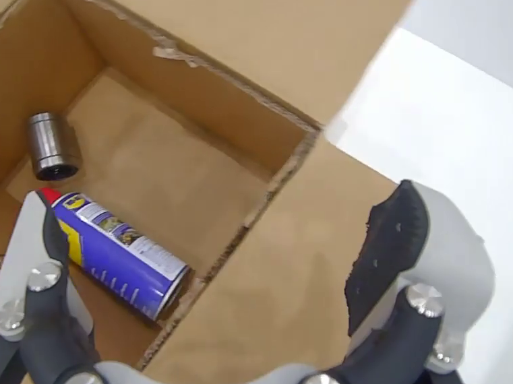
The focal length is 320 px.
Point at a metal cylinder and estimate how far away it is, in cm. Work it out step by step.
Position in the image: (55, 155)
Opposite edges: (50, 113), (58, 180)
Apparent size = √((58 − 50)² + (180 − 113)²) = 67 px
True size ≈ 8.3 cm
Depth = focal length × true size ÷ apparent size = 320 × 8.3 ÷ 67 = 39.6 cm
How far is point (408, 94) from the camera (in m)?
0.40
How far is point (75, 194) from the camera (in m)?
0.36
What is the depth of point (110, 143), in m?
0.42
